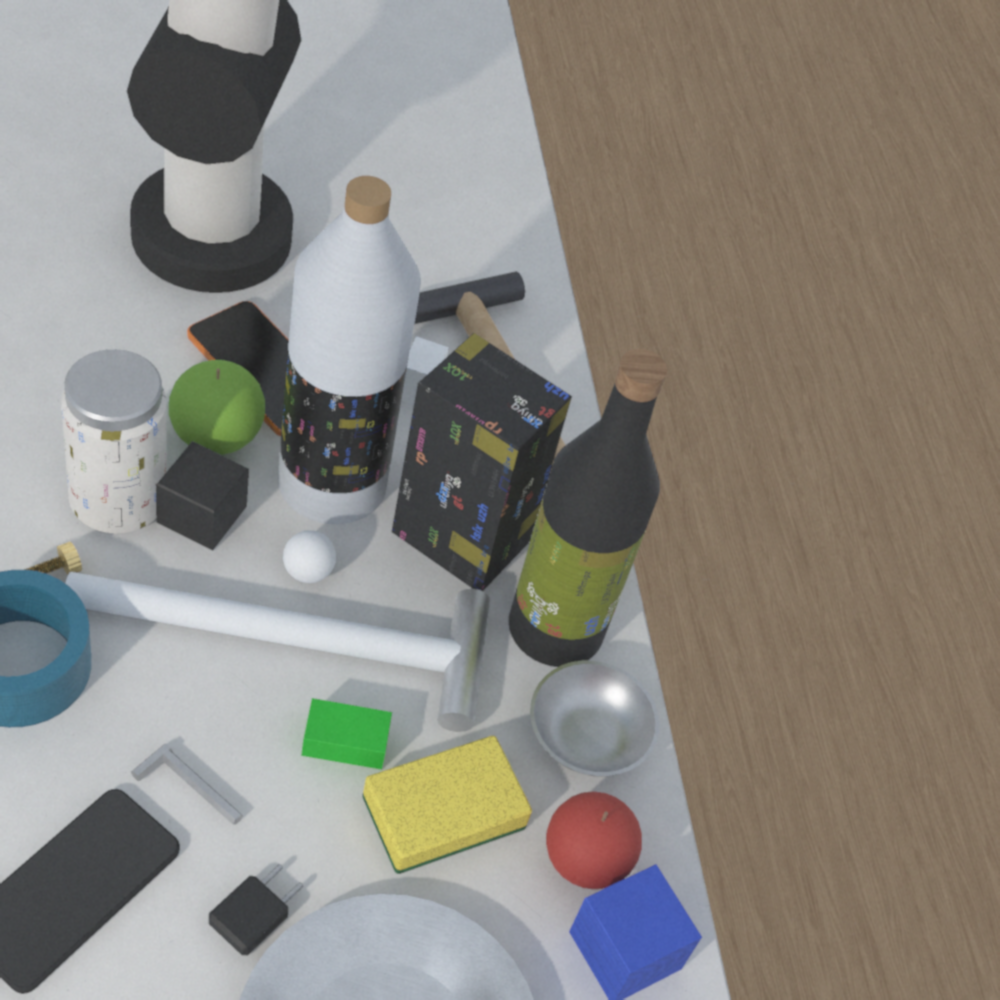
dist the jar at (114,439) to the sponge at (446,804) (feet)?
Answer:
around 1.1ft
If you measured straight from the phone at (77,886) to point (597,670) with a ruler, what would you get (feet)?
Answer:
around 1.3ft
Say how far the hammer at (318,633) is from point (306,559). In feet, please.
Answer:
around 0.2ft
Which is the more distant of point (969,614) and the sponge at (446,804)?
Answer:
point (969,614)
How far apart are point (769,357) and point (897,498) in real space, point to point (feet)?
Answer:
around 1.1ft
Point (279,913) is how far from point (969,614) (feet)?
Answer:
around 5.4ft
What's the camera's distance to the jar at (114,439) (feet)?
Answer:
around 3.8ft
